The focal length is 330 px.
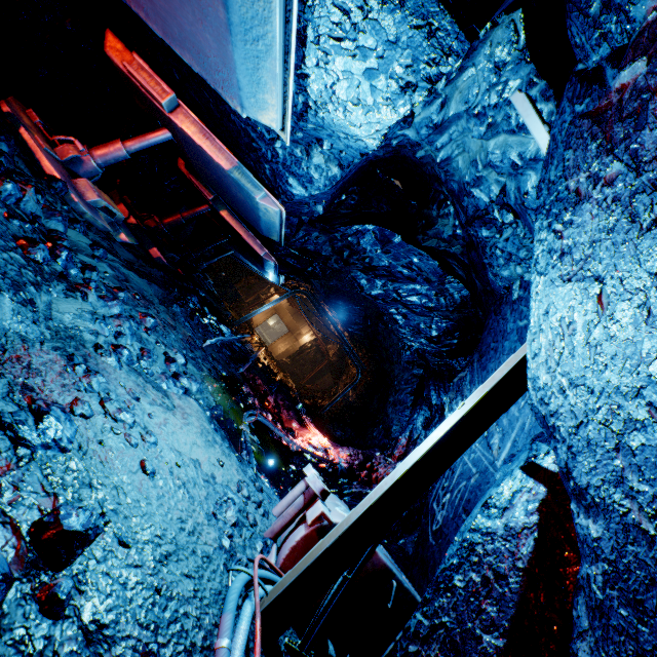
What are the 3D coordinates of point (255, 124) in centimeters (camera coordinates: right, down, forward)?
(-79, -219, 353)

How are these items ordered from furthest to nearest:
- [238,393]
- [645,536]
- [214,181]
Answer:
[238,393] > [214,181] > [645,536]

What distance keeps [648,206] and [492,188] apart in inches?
113

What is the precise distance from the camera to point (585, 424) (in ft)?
4.84

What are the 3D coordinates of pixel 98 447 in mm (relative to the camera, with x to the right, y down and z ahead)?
(-1263, 650, 1800)

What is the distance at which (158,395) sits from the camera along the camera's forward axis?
9.95ft

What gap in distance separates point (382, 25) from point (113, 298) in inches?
134

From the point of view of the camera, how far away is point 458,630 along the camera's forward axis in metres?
2.08

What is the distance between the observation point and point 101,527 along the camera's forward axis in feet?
4.48

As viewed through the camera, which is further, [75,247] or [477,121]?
[75,247]

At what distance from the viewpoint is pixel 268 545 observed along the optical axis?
2.82 meters

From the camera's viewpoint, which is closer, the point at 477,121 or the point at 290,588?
the point at 290,588

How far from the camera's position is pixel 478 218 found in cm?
414

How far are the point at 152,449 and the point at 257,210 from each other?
368cm

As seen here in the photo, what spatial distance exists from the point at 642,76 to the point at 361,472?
832 cm

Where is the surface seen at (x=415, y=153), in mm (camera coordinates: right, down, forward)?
(1156, -2333, 4379)

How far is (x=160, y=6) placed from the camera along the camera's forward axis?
2.29 metres

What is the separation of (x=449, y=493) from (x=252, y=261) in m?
8.84

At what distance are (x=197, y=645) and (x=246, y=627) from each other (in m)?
0.39

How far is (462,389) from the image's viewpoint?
4.91 meters

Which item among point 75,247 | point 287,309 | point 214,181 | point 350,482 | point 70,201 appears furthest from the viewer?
point 287,309

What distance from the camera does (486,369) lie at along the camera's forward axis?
4309 mm

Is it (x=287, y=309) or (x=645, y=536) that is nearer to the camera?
(x=645, y=536)
